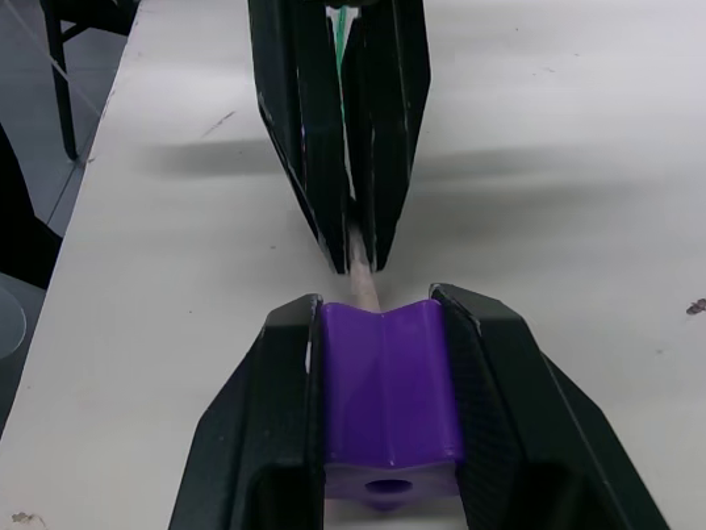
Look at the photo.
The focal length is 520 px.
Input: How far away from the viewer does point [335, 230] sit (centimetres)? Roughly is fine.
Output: 10 centimetres or so.
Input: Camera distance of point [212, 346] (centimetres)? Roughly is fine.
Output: 12 centimetres, roughly.
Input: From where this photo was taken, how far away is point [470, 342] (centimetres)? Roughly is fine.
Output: 8 centimetres from the camera.
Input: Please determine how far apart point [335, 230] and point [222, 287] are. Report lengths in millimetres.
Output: Roughly 46 millimetres in a straight line.
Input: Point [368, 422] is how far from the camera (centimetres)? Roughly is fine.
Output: Roughly 8 centimetres from the viewpoint.
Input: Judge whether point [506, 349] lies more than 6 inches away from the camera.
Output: no
